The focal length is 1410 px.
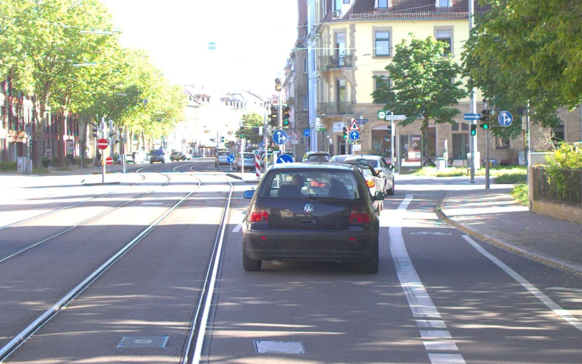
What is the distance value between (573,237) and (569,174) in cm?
720

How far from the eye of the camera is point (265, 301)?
14.4m

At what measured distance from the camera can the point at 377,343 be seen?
37.7 ft

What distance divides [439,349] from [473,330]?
1279mm

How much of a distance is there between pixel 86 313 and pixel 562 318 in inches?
177

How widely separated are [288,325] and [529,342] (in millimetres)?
2165

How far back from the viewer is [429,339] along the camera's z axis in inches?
461

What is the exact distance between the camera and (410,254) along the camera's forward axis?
69.7 ft

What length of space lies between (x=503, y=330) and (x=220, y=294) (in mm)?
4028

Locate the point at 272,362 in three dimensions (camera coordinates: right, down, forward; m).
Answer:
(-0.14, 1.31, 10.36)

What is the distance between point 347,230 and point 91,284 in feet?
10.1

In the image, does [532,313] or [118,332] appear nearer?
[118,332]

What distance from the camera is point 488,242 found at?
2437cm

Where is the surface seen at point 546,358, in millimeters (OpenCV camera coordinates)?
(1946, 1333, 10777)

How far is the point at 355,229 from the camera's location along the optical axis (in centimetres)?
1685

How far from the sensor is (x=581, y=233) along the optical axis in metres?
24.8

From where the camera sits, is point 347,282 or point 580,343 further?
point 347,282

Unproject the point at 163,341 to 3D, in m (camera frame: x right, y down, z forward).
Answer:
(-1.02, 1.26, 11.27)

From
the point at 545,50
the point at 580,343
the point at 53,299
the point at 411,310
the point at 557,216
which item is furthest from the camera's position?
the point at 557,216

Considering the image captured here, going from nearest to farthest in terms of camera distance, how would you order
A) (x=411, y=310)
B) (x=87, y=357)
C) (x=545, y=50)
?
1. (x=87, y=357)
2. (x=411, y=310)
3. (x=545, y=50)

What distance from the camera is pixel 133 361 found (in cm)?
1038

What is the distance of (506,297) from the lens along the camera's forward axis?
15.1m
